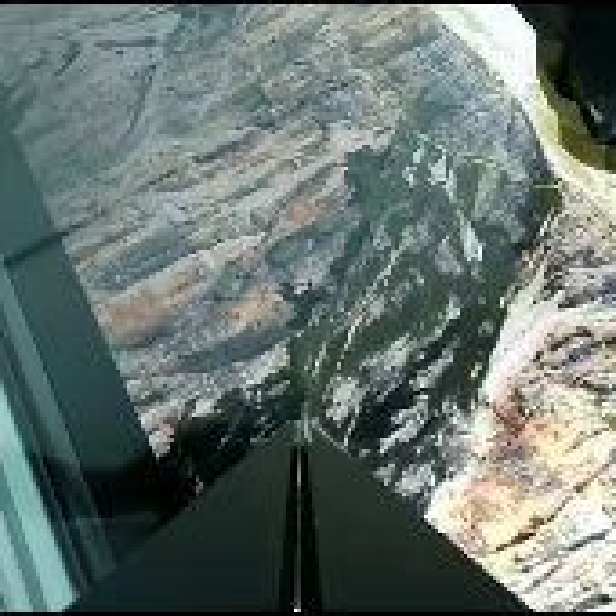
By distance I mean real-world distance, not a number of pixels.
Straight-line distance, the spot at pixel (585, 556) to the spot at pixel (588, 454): 5.2 cm.
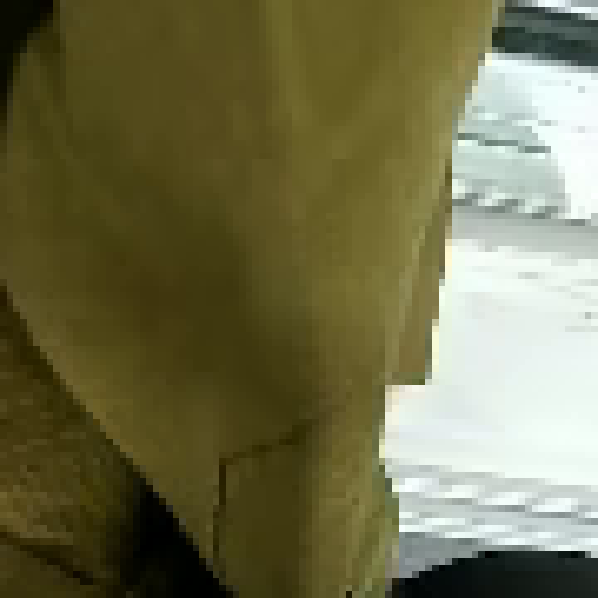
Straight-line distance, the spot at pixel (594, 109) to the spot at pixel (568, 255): 3.8 cm.
